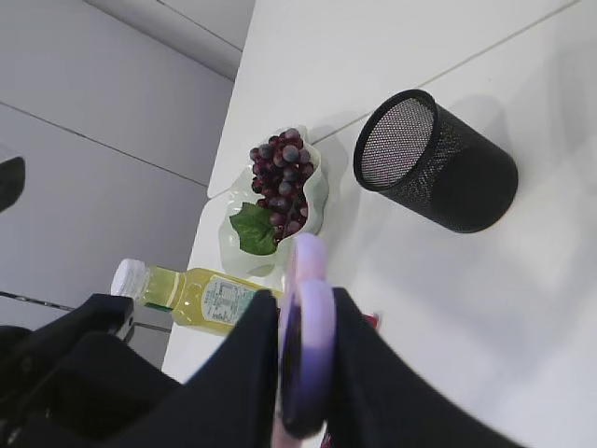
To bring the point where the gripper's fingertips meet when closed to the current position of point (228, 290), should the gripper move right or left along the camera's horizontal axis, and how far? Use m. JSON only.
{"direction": "left", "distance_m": 0.074}

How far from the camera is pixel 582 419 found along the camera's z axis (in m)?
0.272

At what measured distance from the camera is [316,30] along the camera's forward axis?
2.554 feet

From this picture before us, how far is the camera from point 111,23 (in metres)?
1.270

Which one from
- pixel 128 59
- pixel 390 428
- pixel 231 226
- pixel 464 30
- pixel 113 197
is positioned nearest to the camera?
pixel 390 428

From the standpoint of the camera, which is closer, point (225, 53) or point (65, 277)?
point (65, 277)

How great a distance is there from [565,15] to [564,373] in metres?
0.283

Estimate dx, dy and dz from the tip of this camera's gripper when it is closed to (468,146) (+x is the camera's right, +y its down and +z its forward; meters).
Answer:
(0.122, -0.069, 0.210)

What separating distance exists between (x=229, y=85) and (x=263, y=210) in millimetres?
1025

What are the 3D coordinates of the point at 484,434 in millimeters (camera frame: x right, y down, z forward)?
(24, 30, 61)

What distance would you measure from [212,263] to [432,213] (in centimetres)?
51.4

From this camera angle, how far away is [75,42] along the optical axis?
3.904 ft

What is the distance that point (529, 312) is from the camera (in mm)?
320

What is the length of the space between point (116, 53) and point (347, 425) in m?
1.361

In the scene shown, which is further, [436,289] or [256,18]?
[256,18]

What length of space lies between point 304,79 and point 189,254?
2.229ft

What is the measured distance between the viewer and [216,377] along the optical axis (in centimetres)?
7.8

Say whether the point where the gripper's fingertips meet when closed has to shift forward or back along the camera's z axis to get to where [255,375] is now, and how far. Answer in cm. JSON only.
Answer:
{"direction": "back", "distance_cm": 4.2}

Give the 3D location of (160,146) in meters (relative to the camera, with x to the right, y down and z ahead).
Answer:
(-0.389, -0.168, 1.279)

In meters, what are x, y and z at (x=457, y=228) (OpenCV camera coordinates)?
(0.129, 0.018, 0.378)

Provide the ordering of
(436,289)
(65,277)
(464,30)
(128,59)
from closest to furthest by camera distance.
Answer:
(436,289) < (464,30) < (65,277) < (128,59)

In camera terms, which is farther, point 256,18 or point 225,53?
point 225,53

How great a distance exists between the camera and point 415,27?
1.794 feet

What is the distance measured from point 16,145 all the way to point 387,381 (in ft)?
3.903

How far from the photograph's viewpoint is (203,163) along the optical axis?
1.351m

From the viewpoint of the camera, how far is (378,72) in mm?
580

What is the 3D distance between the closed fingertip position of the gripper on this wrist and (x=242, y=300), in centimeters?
37.5
